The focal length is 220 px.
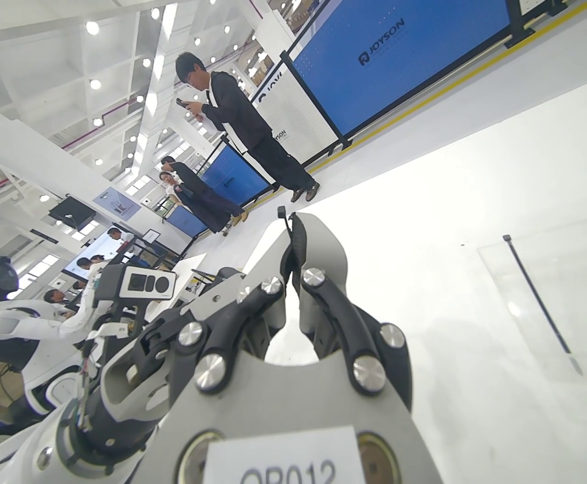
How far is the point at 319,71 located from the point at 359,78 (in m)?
0.386

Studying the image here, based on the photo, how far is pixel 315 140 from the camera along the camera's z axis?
252.3cm

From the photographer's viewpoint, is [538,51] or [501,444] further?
[538,51]

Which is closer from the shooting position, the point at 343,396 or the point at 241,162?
the point at 343,396

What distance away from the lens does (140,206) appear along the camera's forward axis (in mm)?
4157

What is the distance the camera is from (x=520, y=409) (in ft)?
0.481

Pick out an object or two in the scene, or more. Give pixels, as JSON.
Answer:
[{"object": "zip tie", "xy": [280, 211]}]

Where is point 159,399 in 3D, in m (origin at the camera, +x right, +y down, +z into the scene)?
(-0.105, 0.127, 0.154)

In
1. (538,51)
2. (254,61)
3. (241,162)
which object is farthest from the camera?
(254,61)

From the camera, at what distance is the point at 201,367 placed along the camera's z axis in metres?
0.059

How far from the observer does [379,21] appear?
1.617m

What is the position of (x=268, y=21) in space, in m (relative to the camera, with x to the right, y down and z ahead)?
(-0.532, -3.722, 3.604)

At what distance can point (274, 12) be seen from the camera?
3544 millimetres

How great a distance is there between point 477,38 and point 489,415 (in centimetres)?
239.2

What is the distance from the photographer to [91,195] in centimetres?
389.3

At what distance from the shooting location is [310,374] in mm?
60

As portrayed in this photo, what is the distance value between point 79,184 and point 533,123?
5.723 meters

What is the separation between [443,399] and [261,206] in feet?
10.536
